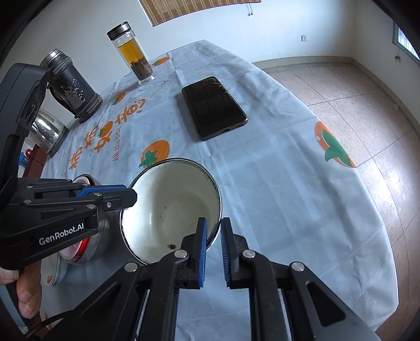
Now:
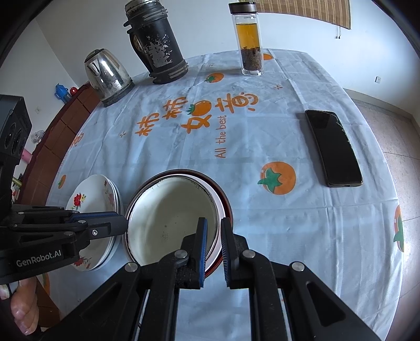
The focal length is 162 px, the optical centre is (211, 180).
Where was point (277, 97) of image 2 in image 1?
[161, 91]
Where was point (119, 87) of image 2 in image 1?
[57, 136]
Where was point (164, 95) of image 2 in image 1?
[85, 130]
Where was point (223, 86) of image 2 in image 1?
[123, 103]
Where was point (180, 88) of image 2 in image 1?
[96, 119]
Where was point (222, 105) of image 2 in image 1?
[120, 119]
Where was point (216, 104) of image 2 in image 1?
[115, 120]
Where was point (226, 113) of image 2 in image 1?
[121, 124]
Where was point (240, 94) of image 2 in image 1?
[133, 104]
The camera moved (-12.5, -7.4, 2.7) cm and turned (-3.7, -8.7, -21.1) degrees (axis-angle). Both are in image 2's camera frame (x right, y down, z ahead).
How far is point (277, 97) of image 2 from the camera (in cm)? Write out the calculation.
Match in image 1: (161, 91)
Lens distortion: too large to triangulate
Estimated depth: about 29.8 cm
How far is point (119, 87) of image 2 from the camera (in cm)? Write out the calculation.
Match in image 1: (57, 136)
Lens distortion: too large to triangulate
Estimated depth: about 47.6 cm
